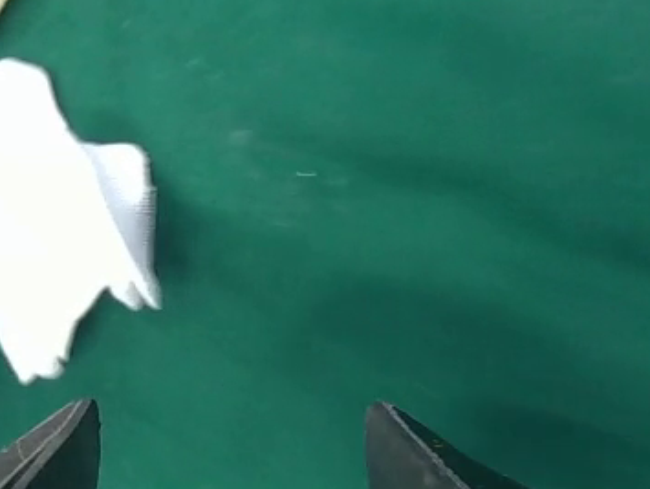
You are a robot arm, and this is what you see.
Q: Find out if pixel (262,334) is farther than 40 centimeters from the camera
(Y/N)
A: N
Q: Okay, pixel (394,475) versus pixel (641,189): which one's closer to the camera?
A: pixel (394,475)
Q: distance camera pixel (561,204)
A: ~15.7 centimeters
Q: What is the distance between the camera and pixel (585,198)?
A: ~15.6 centimeters
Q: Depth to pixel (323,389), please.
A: ~18.5 centimeters
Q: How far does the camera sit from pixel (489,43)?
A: ~16.2 centimeters
